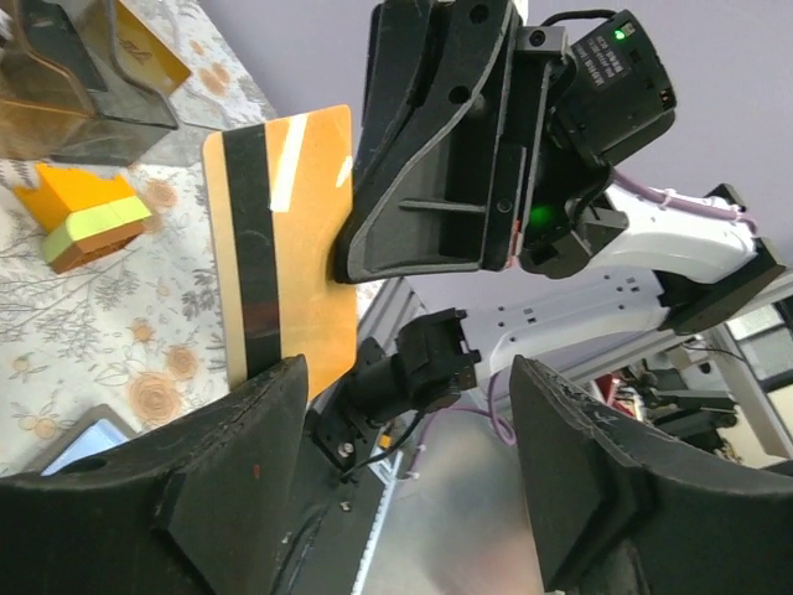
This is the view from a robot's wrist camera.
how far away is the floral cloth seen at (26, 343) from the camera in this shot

Roughly 32.7 centimetres.

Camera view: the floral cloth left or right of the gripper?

Left.

